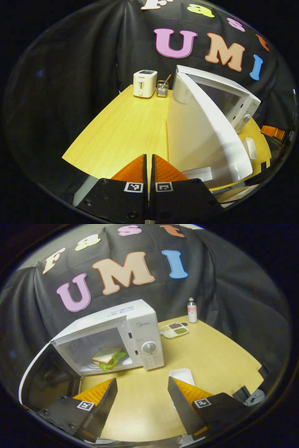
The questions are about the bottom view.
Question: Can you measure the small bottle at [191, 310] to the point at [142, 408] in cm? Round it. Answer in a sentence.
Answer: The distance separating the small bottle at [191, 310] and the point at [142, 408] is roughly 65 centimeters.

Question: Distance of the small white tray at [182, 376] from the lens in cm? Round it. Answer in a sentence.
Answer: The small white tray at [182, 376] is at a depth of 31 centimeters.

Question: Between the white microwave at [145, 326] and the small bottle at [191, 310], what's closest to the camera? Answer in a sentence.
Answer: Between the small bottle at [191, 310] and the white microwave at [145, 326], the nearer to the camera turns out to be the white microwave.

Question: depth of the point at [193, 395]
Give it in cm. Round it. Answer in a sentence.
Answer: From where the picture was taken, the point at [193, 395] is about 8 centimeters away.

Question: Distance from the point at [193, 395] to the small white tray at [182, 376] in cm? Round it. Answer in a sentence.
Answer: The small white tray at [182, 376] and the point at [193, 395] are 25 centimeters apart.

